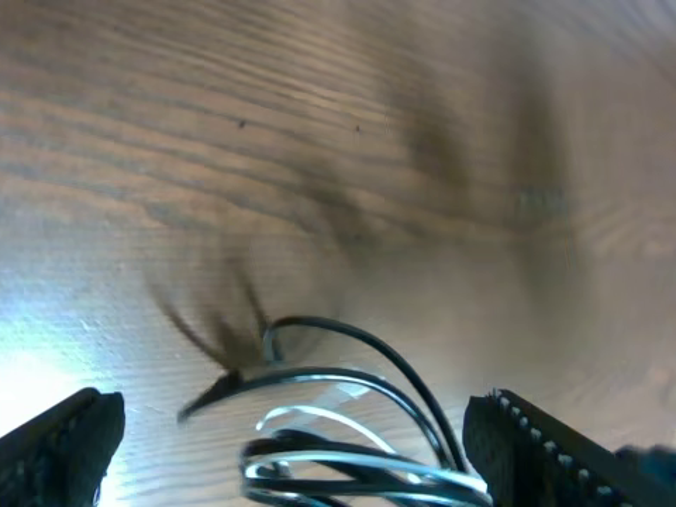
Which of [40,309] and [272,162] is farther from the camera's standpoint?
[272,162]

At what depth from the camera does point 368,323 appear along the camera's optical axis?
1.094 ft

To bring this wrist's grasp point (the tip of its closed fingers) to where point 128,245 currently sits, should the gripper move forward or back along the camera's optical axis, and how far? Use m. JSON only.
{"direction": "forward", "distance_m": 0.128}

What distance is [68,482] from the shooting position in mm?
78

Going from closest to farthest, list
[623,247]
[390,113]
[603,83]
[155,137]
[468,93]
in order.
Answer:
[155,137], [390,113], [468,93], [603,83], [623,247]

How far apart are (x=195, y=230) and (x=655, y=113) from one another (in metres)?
0.531

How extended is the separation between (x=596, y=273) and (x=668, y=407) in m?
0.389

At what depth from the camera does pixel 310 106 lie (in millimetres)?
270

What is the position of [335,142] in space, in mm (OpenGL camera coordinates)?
(-2, 69, -286)

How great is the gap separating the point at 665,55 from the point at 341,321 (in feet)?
1.558

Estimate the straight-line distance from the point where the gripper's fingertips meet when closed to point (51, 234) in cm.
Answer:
16.9

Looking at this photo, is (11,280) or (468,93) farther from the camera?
(468,93)

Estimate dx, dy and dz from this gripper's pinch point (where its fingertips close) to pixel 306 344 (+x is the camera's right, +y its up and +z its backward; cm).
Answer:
(-1.2, -2.6, -20.9)

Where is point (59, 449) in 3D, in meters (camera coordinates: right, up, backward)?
(-0.047, -0.033, -0.073)

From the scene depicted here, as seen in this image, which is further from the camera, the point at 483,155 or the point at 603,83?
the point at 603,83

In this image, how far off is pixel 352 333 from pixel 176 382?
126mm

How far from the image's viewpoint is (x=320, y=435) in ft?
1.060

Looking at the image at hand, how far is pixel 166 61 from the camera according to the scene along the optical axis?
217 mm

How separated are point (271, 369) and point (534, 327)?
0.971 ft

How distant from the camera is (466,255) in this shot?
38.4 cm

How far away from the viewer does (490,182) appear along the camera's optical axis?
1.259ft

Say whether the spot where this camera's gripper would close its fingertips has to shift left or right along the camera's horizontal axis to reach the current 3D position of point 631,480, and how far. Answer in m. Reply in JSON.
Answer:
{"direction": "right", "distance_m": 0.048}

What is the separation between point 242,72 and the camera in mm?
241

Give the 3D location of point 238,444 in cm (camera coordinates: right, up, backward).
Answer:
(-6.4, -12.2, -28.6)

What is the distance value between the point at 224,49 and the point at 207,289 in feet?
0.423

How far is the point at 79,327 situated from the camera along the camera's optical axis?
0.216 meters

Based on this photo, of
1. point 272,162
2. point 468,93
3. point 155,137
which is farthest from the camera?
point 468,93
